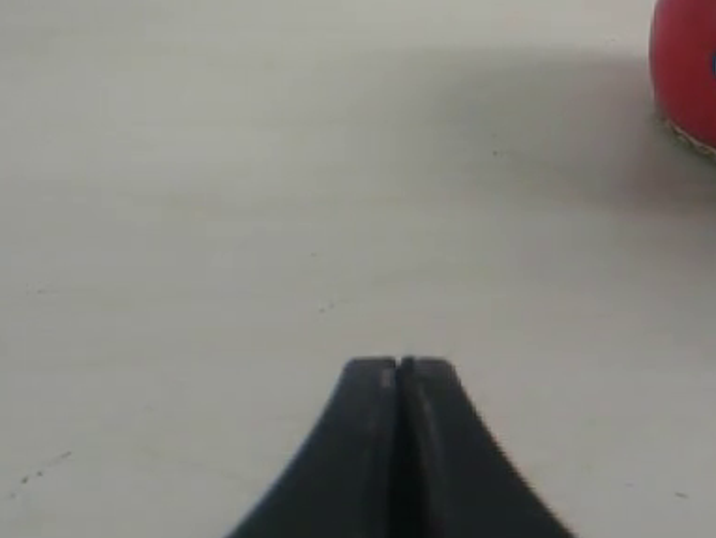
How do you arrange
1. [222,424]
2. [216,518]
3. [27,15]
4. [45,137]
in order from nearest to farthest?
[216,518], [222,424], [45,137], [27,15]

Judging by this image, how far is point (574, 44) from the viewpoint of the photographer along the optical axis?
0.56 meters

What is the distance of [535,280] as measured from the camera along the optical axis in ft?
1.31

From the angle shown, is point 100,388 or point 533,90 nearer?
point 100,388

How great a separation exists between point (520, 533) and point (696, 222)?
378 millimetres

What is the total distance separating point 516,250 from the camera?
41.4cm

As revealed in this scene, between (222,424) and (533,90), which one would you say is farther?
(533,90)

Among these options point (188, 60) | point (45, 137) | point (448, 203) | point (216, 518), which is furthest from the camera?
point (188, 60)

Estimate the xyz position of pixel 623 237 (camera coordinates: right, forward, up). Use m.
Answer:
(0.121, 0.419, 0.015)

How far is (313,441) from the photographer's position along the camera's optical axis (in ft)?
0.31

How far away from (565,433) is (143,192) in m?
0.23

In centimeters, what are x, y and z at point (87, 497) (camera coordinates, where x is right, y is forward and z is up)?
(-9.0, 32.5, -7.6)

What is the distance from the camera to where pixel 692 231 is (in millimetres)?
421

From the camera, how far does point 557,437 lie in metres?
0.34

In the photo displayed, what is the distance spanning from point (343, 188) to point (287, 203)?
0.03 meters

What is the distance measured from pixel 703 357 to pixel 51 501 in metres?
0.24

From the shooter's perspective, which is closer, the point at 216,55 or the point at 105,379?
the point at 105,379

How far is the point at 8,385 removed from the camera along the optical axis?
36.3 centimetres

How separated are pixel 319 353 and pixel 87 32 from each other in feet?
1.06

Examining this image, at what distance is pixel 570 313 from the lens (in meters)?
0.38

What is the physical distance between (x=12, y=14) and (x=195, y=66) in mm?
152

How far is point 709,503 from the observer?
0.31m

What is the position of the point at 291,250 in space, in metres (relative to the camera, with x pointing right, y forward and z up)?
(-0.030, 0.418, 0.009)
